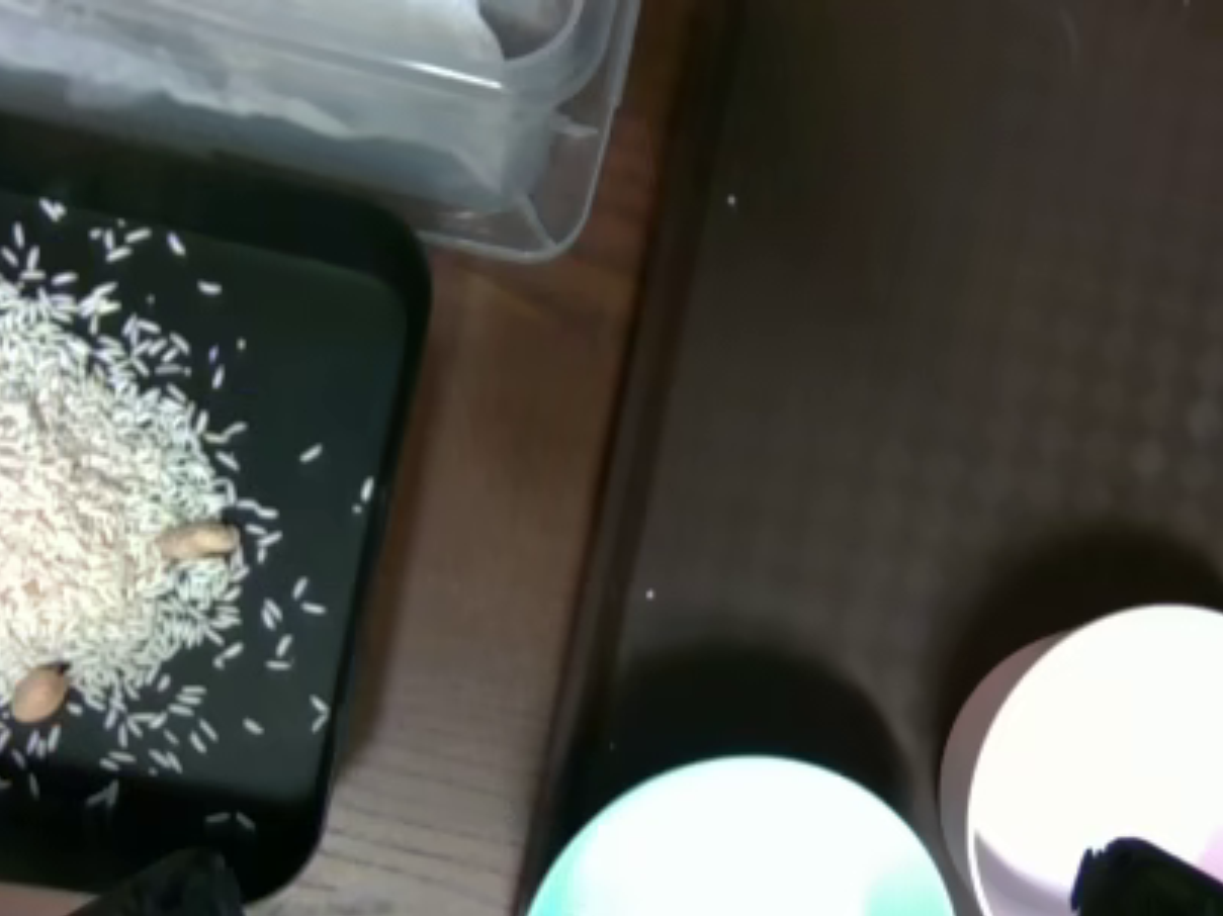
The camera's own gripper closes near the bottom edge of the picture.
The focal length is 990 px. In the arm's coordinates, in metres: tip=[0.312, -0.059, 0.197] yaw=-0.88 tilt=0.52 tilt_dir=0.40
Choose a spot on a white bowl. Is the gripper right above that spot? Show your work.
White bowl: pixel (1163, 741)
Where the gripper would land: (536, 687)
Error right in the image ≈ 0.200 m
Error up in the image ≈ -0.017 m
Image right, in the arm's axes = (cos(yaw), sin(yaw)) = (cos(-0.88), sin(-0.88)) = (0.637, -0.771)
Image up, in the arm's axes = (-sin(yaw), cos(yaw)) = (0.771, 0.637)
Move = error right * image right + error up * image up = 0.200 * (0.637, -0.771) + (-0.017) * (0.771, 0.637) = (0.114, -0.165) m
New position = tip + move = (0.312, -0.059) + (0.114, -0.165) = (0.426, -0.224) m
Length of the move = sqrt(0.114^2 + (-0.165)^2) = 0.201 m
Lined up (within 0.02 m)? 0.201 >= 0.02, so no
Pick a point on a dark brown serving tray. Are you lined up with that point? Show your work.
Dark brown serving tray: pixel (966, 410)
Where the gripper would land: (536, 687)
Error right in the image ≈ 0.137 m
Error up in the image ≈ 0.088 m
Image right, in the arm's axes = (cos(yaw), sin(yaw)) = (cos(-0.88), sin(-0.88)) = (0.637, -0.771)
Image up, in the arm's axes = (-sin(yaw), cos(yaw)) = (0.771, 0.637)
Move = error right * image right + error up * image up = 0.137 * (0.637, -0.771) + 0.088 * (0.771, 0.637) = (0.155, -0.050) m
New position = tip + move = (0.312, -0.059) + (0.155, -0.050) = (0.467, -0.109) m
Length of the move = sqrt(0.155^2 + (-0.050)^2) = 0.163 m
Lined up (within 0.02 m)? 0.163 >= 0.02, so no
